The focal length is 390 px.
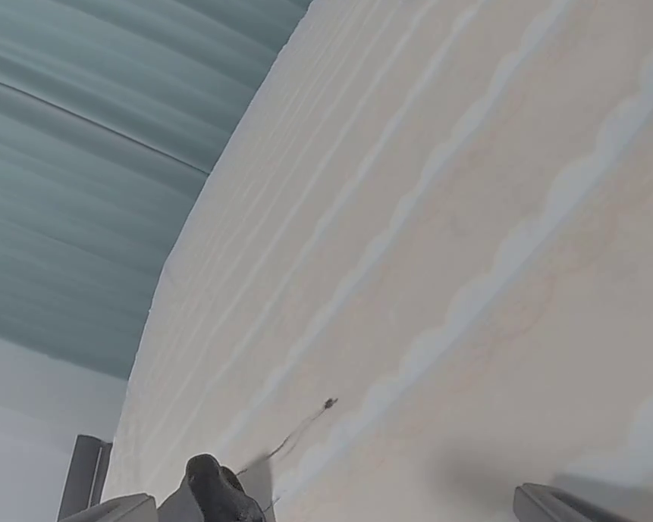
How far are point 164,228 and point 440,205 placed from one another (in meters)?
1.857

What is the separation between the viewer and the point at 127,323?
215.2 centimetres

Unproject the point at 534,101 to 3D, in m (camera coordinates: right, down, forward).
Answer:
(0.089, -0.070, 0.153)

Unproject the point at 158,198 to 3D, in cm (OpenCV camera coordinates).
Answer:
(-77.1, -29.6, 173.6)

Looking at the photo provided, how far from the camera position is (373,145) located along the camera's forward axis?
27.2cm

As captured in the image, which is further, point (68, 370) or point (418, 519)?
point (68, 370)

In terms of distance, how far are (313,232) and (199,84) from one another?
4.752ft

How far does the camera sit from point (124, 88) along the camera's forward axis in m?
1.428

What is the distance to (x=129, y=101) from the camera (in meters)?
1.465

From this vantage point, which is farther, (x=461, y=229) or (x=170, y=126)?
(x=170, y=126)

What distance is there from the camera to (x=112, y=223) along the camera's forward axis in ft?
5.798

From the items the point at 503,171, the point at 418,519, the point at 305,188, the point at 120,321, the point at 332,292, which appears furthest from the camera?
the point at 120,321

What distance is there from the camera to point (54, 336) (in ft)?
6.935

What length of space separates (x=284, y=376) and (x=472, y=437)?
5.89 inches

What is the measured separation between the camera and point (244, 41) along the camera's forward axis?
4.608 ft

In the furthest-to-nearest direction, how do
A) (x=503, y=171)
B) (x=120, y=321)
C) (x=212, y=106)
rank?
(x=120, y=321) → (x=212, y=106) → (x=503, y=171)

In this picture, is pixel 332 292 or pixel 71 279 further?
pixel 71 279

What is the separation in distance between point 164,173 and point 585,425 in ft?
5.972

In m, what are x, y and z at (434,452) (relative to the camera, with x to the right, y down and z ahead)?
(0.039, 0.067, 0.126)

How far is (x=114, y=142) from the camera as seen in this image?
1548mm

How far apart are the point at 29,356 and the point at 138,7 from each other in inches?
83.81

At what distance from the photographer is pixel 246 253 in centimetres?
45.2

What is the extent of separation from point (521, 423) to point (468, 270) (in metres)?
0.064
